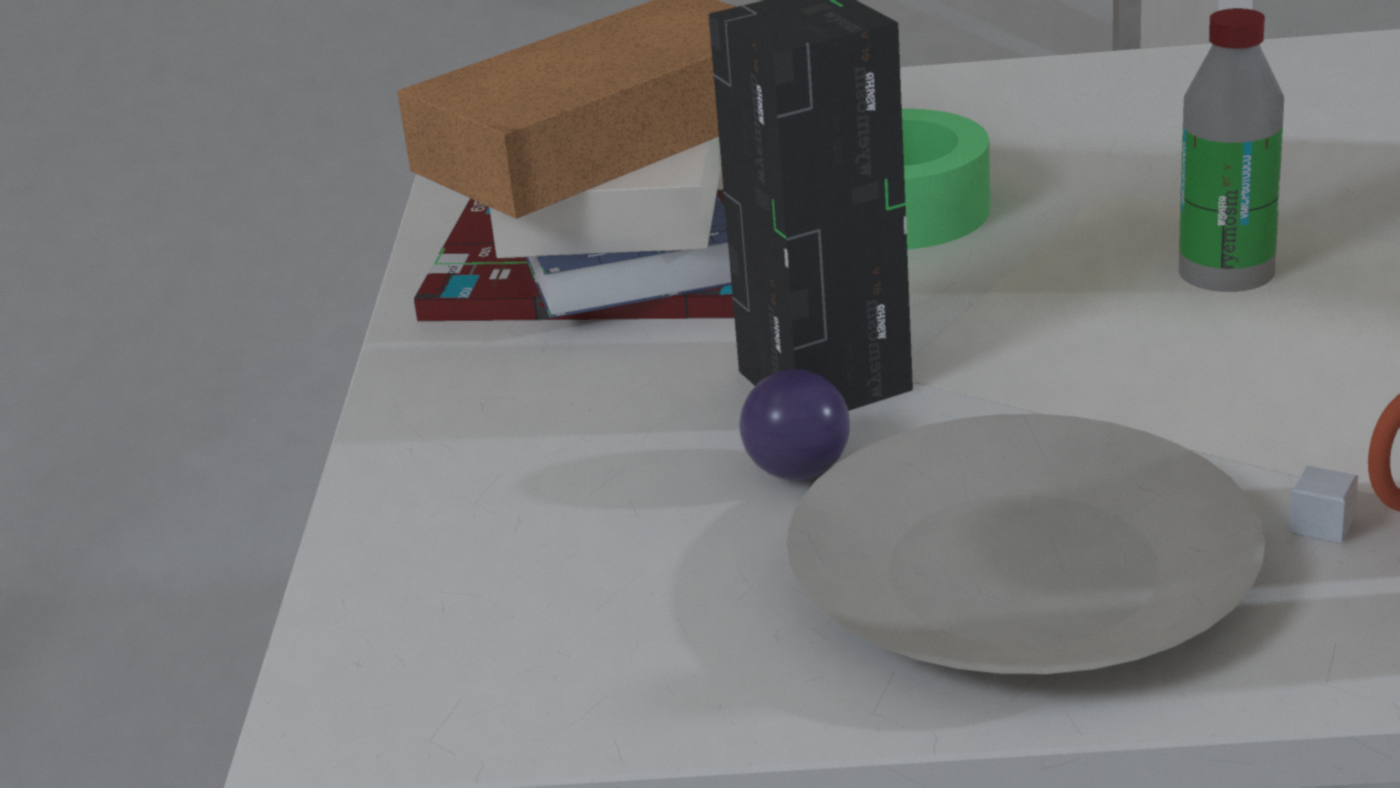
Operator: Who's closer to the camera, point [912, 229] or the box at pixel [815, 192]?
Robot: The box at pixel [815, 192]
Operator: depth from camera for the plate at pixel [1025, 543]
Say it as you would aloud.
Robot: One hundred one centimetres
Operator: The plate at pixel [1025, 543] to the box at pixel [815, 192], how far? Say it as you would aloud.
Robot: Twenty-one centimetres
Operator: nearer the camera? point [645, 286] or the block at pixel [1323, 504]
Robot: The block at pixel [1323, 504]
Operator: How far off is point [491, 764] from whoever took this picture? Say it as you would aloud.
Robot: Ninety-one centimetres
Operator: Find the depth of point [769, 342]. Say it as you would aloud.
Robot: One hundred fourteen centimetres
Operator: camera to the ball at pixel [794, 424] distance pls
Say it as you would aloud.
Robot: One hundred five centimetres
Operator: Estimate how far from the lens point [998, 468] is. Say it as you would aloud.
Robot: One hundred six centimetres
